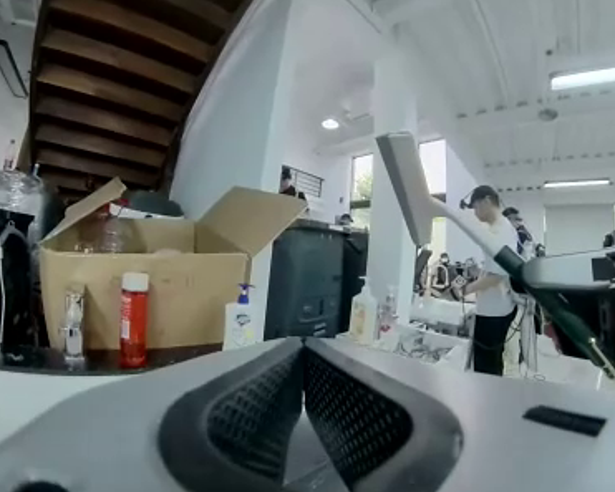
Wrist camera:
- Which sits closer to the camera, the spot at pixel <164, 120> or the squeegee at <406, 169>, in this frame?
= squeegee at <406, 169>
- What's the as-the-crow-flies distance from the spot at pixel <264, 239> to the squeegee at <406, 169>? Use cm. Leave out the unit.
= 60.4
- Between the spot at pixel <388, 204> and the spot at pixel <456, 96>, how far is it? Use cm. Leave out the unit.
= 192.3
- Let me check the distance from the spot at pixel <164, 120> to the spot at pixel <441, 72>. Use cm. Leave out the unit.
= 259.0
- Say the depth of the spot at pixel <388, 204>. Use cm. Leave out the unit.
= 152.6
- What distance separates the spot at pixel <176, 380> from the camera? Use cm. Leave out the unit.
= 7.3
- Check which of the spot at pixel <456, 96> and the spot at pixel <441, 72> is farther from the camera.
= spot at pixel <456, 96>
- For the log: distance between the spot at pixel <289, 201> and the spot at pixel <176, 380>? Use cm. Leave out the unit.
= 81.9
